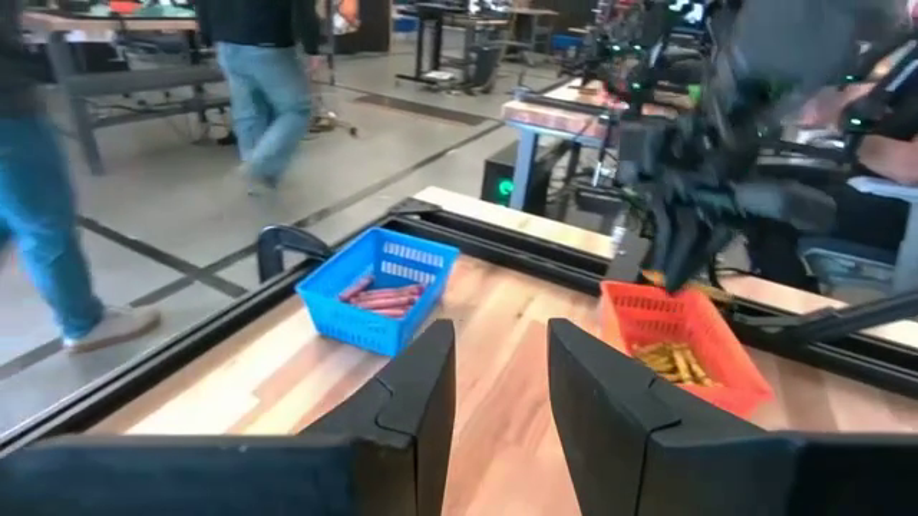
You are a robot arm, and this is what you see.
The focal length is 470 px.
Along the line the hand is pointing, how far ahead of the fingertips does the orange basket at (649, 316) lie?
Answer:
Roughly 13.8 in.
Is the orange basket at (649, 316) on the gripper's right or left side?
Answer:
Easy: right.
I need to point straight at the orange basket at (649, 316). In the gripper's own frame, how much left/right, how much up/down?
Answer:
It's 7.4 in right and 6.6 in down in the gripper's frame.
